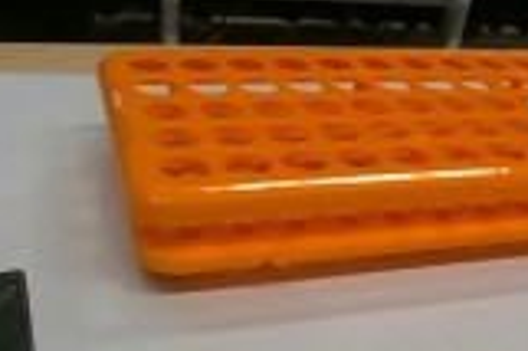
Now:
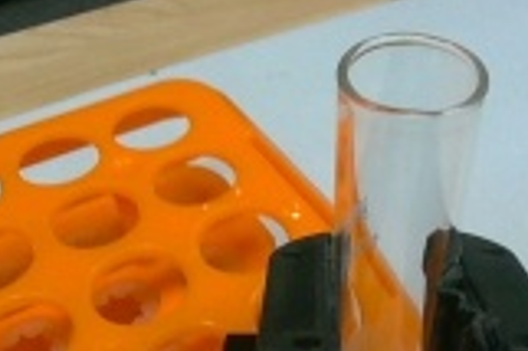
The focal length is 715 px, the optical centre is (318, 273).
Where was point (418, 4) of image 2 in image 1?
out of view
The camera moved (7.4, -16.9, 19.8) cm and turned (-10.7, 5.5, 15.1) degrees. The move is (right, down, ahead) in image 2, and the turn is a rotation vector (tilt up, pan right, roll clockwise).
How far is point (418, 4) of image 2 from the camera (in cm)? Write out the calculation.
In image 1: out of view, so can't triangulate
Depth ≈ 30.6 cm
